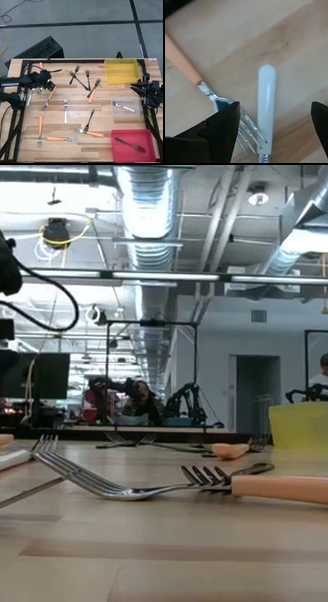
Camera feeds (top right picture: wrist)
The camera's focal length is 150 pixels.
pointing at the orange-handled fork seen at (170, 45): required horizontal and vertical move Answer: 4.7 inches left; 1.5 inches up
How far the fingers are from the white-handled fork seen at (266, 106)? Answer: 1.5 inches
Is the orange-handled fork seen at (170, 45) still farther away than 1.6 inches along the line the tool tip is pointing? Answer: yes
